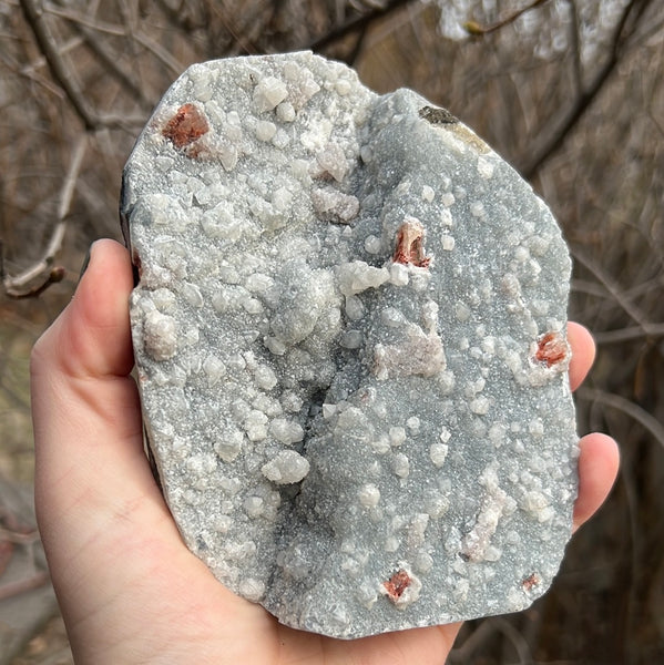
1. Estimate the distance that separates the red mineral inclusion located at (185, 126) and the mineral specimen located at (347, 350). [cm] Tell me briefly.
Roughly 6.2 cm.
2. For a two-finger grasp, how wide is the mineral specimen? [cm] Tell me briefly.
The mineral specimen: about 10.1 cm.
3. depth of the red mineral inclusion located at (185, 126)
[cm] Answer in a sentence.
It's roughly 24.5 cm from the lens.
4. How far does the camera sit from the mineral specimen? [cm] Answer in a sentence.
It's roughly 25.1 cm from the lens.
